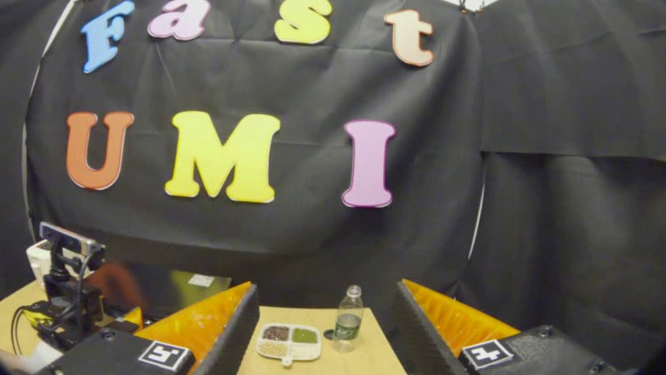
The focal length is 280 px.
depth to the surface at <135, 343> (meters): 0.06
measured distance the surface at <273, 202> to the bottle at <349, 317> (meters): 0.41
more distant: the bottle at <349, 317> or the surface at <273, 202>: surface at <273, 202>
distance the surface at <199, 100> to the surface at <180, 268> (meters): 0.59
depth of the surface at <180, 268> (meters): 0.71
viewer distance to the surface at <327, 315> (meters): 0.71
